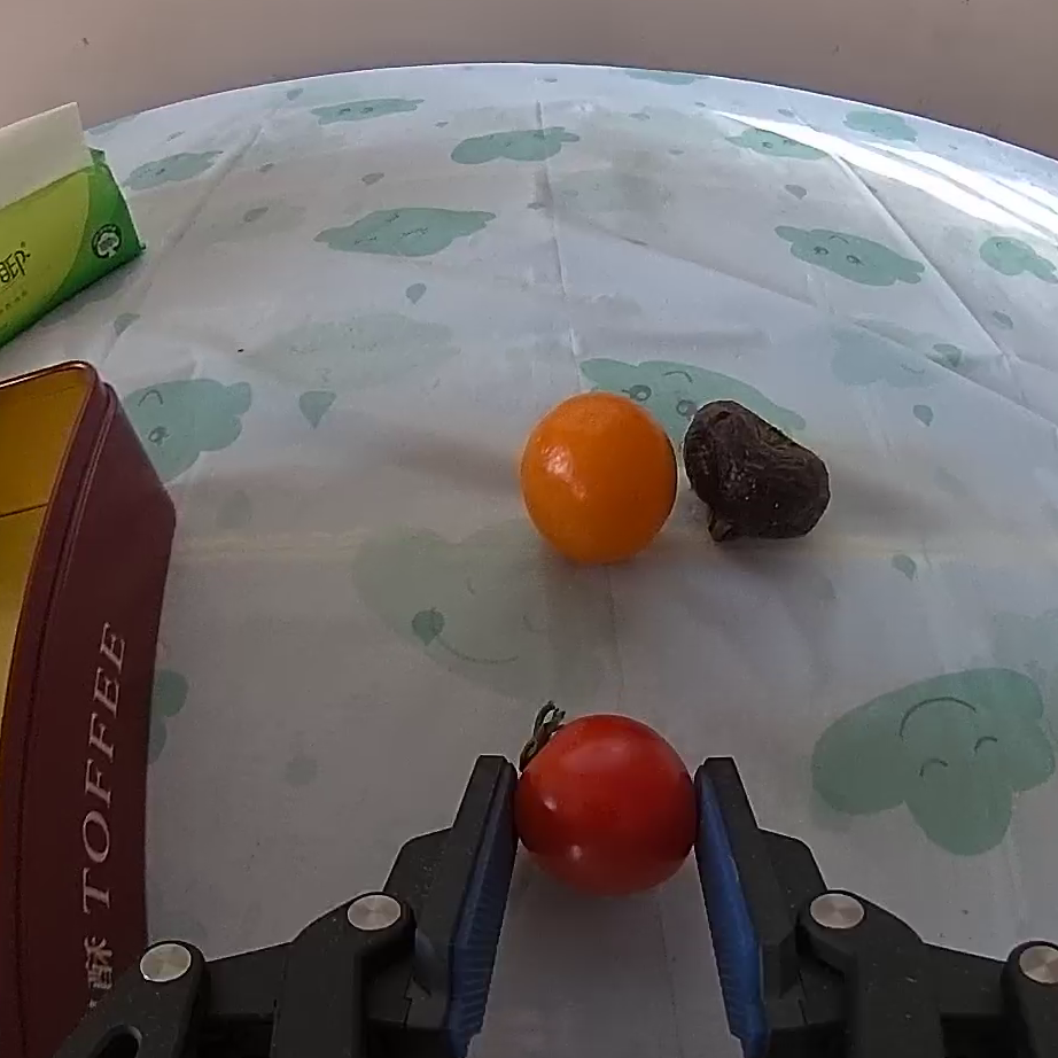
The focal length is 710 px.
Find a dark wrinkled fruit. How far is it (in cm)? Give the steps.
Pixel: (755, 477)
Edges: (753, 413), (759, 538)
Span in pixels = √((759 - 753)² + (538 - 413)²) = 125 px
True span ≈ 3.0 cm
Distance = focal length × true span / span in pixels = 710 × 3.0 / 125 = 17.0 cm
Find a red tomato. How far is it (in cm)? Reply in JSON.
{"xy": [601, 799], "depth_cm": 10.7}
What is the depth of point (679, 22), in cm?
51.5
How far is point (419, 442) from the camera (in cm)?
18.4
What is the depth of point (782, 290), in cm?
24.2
